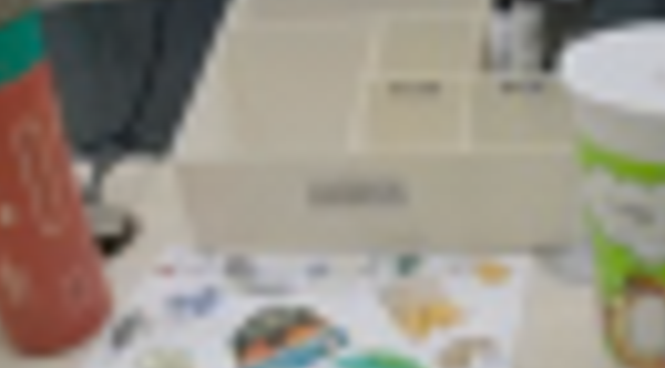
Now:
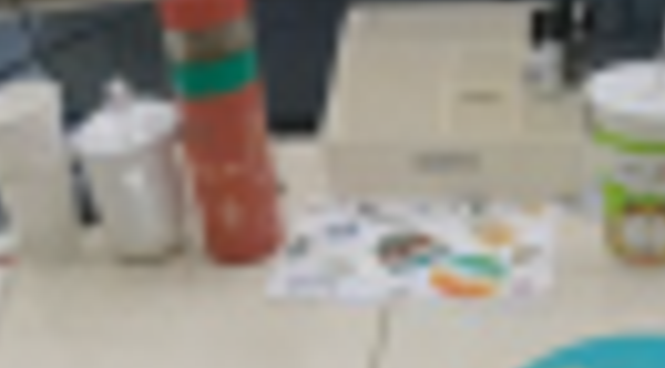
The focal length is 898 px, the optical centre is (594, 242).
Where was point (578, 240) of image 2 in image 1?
[557, 326]
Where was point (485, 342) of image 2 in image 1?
out of view
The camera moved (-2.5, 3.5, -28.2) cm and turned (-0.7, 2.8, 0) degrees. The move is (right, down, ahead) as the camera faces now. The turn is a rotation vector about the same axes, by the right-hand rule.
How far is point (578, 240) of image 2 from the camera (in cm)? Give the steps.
In image 1: (557, 326)
Lens distortion: small
Without the rotation = (557, 326) rotated by (0.7, -2.8, 0) degrees = (513, 315)
Shift in y = 315 - 240 = 75 px
Pixels from centre = 315 - 242 = 73 px
Depth = (focal length * move down - pixels from centre * move ahead) / shift = (898 * 3.5 - 73 * (-28.2)) / 75 = (3143 - (-2058.6)) / 75 = 5201.6 / 75 = 69.4 cm
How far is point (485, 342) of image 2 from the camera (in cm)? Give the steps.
In image 1: out of view, so can't triangulate
Depth ~ 59.1 cm
